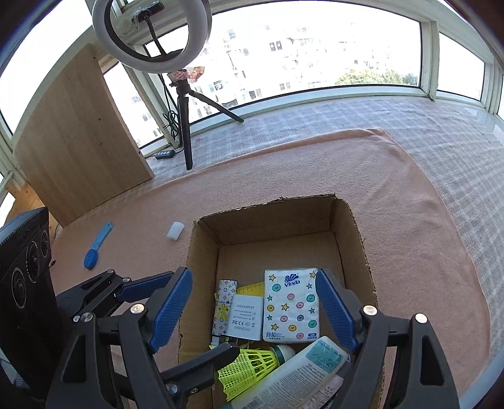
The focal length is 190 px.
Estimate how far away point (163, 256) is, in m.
0.286
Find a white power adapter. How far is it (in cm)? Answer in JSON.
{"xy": [246, 316], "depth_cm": 17.7}
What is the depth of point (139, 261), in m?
0.294
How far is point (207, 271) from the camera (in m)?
0.221
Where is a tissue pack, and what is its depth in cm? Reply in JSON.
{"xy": [291, 305], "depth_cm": 16.7}
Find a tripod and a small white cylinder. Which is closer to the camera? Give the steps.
Tripod: pixel (186, 126), depth ≈ 36.1 cm
Small white cylinder: pixel (175, 231), depth ≈ 29.5 cm
Comparison: 29.5 < 36.1
Closer: small white cylinder
